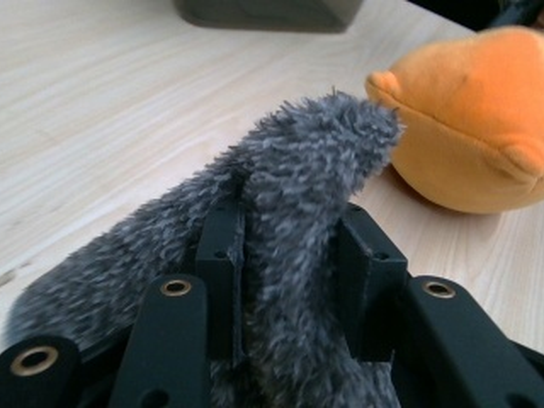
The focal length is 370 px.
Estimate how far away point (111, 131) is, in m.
0.239
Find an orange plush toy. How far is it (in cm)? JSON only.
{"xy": [490, 92], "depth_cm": 19.2}
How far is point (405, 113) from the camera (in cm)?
21.3
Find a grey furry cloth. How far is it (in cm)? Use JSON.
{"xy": [303, 160], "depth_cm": 9.7}
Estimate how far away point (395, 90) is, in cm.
22.0
